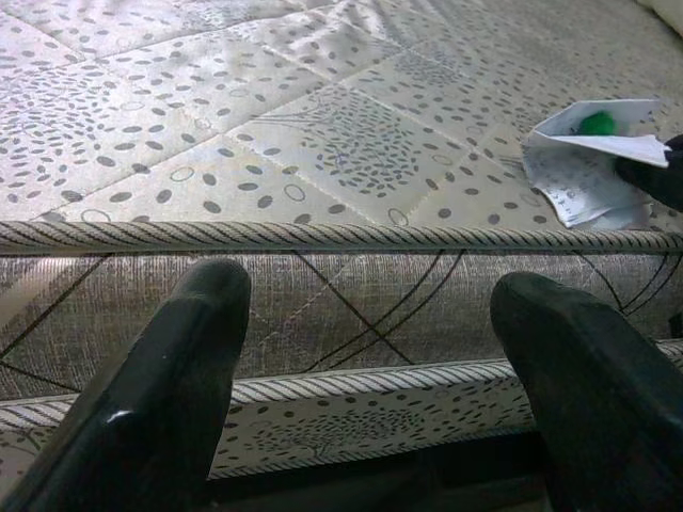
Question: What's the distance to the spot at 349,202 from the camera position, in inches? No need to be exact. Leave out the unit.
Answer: 8

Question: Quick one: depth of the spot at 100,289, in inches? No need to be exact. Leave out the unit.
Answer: 6

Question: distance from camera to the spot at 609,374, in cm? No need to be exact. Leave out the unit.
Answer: 6

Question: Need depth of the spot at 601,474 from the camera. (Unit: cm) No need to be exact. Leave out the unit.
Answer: 6

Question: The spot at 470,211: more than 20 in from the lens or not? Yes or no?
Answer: No

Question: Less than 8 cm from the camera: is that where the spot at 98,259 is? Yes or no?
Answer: No

